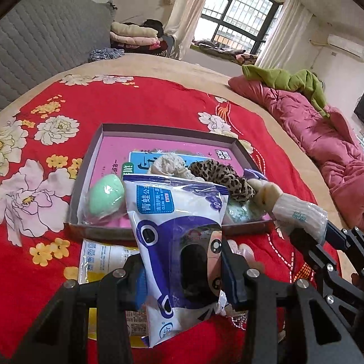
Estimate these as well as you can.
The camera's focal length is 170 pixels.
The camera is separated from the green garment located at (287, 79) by 0.82 m.
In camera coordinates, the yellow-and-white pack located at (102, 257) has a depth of 0.15 m.
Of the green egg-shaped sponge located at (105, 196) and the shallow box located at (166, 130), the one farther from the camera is the shallow box.
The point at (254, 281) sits 0.07 m from the camera.
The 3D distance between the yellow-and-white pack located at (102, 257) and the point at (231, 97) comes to 0.93 m.
